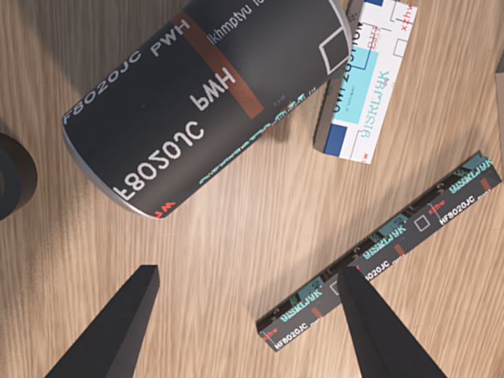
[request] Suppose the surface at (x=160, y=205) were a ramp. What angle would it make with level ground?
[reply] 46°.
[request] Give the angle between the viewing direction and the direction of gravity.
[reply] 17°.
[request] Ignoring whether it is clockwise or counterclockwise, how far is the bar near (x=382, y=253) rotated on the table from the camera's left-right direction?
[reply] 38°.
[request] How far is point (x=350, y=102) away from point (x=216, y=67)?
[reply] 87 mm.
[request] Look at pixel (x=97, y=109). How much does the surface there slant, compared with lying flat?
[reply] 43°.
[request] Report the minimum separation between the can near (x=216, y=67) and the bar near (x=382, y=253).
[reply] 106 mm.
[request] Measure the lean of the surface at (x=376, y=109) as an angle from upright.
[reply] 90°.
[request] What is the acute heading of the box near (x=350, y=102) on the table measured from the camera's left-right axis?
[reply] 77°.
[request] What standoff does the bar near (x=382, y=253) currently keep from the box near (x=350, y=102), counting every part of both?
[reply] 51 mm.
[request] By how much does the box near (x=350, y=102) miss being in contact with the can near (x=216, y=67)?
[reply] 8 mm.
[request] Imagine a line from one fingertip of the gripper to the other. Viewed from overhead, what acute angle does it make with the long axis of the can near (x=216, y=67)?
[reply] 40°.
